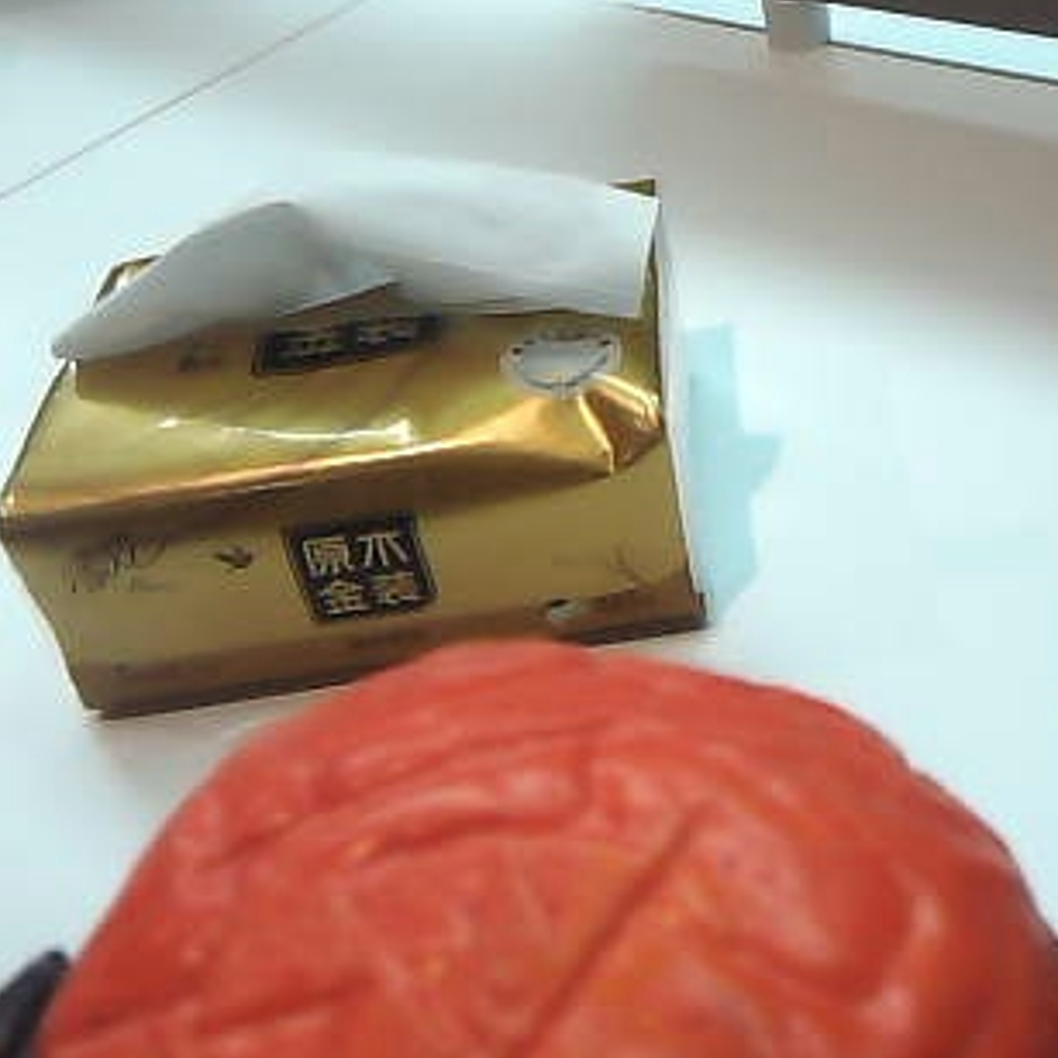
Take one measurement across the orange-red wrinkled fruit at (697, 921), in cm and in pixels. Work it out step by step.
Actual size ~ 5.5 cm
Edges: (105, 921), (1039, 921)
Size in the image = 1039 - 105 = 934 px
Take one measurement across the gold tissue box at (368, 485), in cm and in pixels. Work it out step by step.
Actual size ~ 13.4 cm
Edges: (4, 541), (671, 439)
Size in the image = sqrt((671 - 4)**2 + (541 - 439)**2) = 675 px
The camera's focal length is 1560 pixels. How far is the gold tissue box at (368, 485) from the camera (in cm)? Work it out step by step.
Depth = focal length * actual size / size in the image = 1560 * 13.4 / 675 = 31.0 cm
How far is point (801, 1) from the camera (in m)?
0.55
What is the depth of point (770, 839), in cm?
8.9
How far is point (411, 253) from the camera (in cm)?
31.7
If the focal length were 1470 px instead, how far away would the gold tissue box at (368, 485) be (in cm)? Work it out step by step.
Depth = focal length * actual size / size in the image = 1470 * 13.4 / 675 = 29.2 cm
